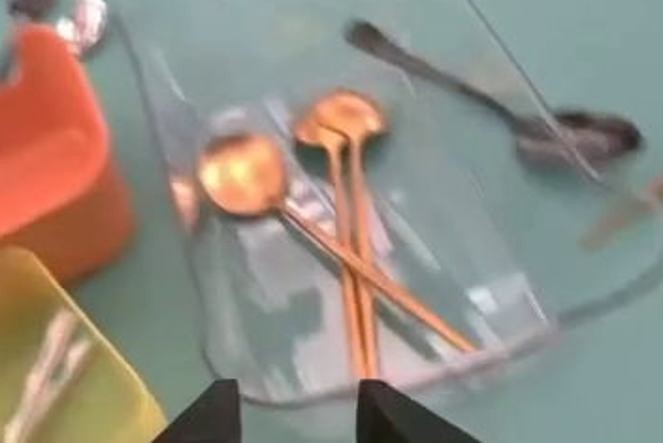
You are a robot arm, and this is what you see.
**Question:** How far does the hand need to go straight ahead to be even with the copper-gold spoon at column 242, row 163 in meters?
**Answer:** 0.259

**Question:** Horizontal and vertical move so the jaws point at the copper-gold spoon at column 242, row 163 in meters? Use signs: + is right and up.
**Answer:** -0.012, 0.010

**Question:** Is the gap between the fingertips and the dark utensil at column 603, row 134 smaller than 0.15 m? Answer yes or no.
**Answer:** No.

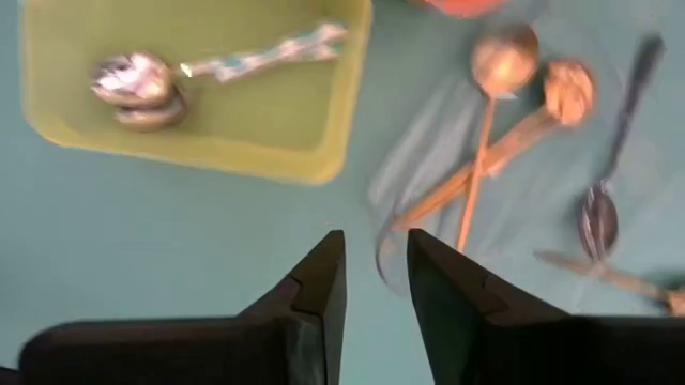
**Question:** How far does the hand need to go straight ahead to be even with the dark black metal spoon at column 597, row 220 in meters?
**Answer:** 0.192

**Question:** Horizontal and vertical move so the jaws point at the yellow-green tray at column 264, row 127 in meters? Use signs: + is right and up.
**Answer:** -0.070, 0.006

